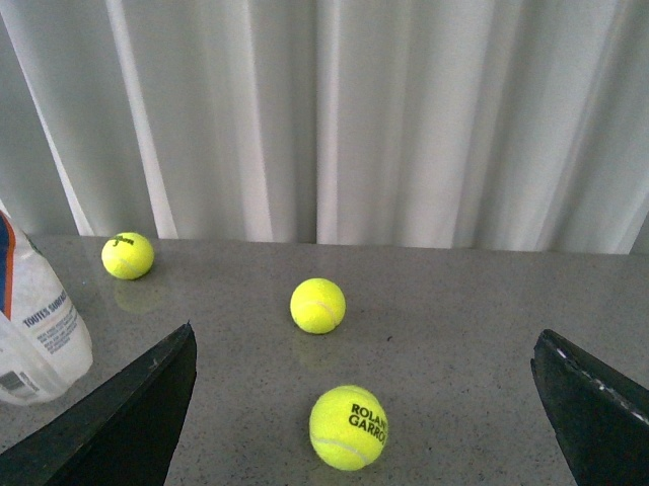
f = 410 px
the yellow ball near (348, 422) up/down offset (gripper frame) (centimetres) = down 22
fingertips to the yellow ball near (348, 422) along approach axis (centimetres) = 14
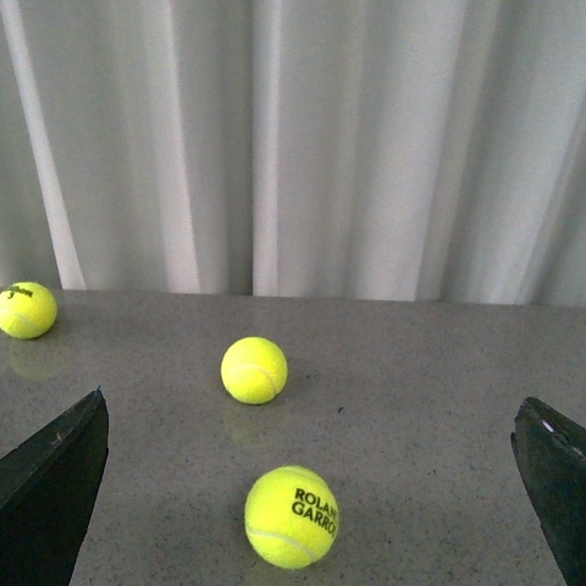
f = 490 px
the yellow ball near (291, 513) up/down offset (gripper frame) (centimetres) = down 22
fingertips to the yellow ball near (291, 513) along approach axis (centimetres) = 13
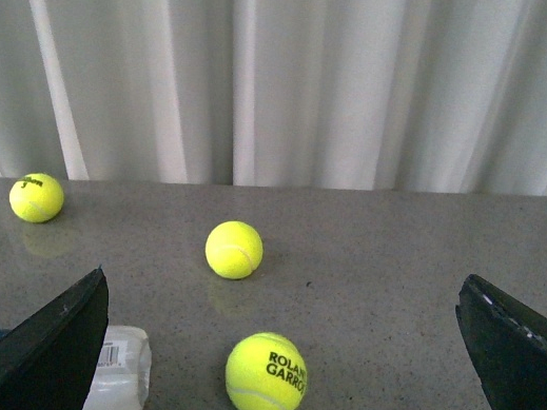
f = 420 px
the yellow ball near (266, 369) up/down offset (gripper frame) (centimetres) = down 22
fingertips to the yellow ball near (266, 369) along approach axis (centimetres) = 14
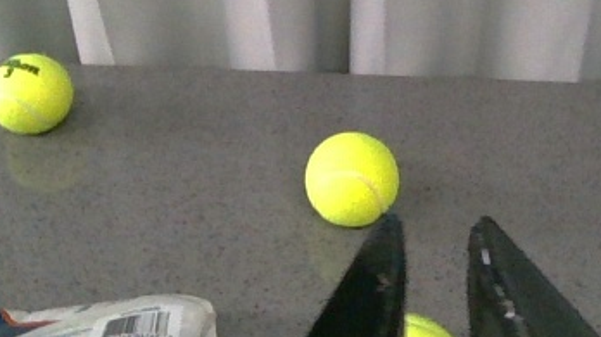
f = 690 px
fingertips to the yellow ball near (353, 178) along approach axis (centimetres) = 30
